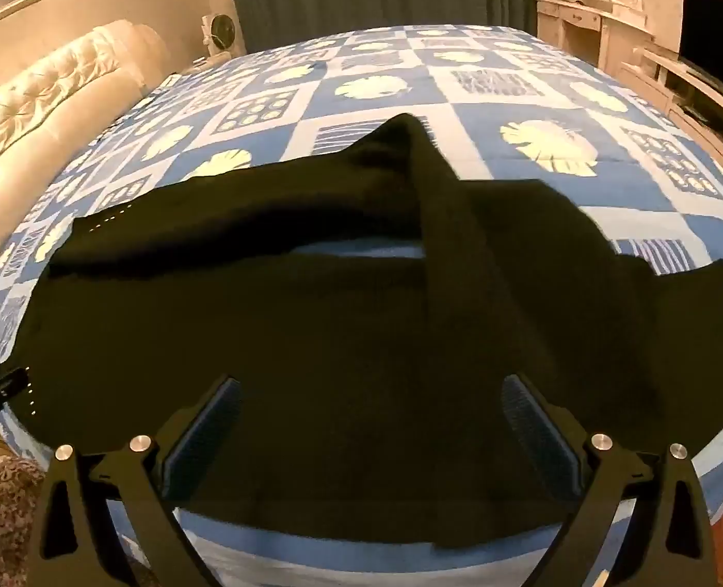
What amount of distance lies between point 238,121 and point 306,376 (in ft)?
1.596

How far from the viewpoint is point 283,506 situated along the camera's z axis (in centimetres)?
13.0

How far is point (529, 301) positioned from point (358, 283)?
10.8 centimetres

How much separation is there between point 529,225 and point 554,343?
0.300 feet

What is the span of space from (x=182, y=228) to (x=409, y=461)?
238mm

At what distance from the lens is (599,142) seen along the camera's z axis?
285 millimetres

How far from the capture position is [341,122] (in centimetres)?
37.7

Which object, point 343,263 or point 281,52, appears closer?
point 343,263

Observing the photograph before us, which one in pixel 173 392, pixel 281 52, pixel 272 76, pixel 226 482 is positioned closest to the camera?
pixel 226 482

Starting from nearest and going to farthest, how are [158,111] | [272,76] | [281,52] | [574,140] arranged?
[574,140] < [272,76] < [158,111] < [281,52]

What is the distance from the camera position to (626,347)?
0.443 ft

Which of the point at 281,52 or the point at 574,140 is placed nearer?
the point at 574,140

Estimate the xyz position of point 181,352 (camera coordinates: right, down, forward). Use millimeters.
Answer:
(-126, 41, 194)

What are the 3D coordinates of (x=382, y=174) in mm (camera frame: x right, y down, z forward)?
(17, -97, 247)

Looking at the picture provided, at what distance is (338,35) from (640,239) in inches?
54.63

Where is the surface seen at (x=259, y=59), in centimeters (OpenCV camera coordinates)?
(-40.9, -91.0, 94.8)

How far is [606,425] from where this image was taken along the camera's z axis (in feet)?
0.393

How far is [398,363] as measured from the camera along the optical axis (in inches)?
6.69

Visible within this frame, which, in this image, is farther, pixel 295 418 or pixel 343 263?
pixel 343 263

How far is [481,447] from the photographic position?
12.9 centimetres

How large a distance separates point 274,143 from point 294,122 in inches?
2.57

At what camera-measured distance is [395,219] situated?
22.1 cm

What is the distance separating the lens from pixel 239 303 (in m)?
0.211
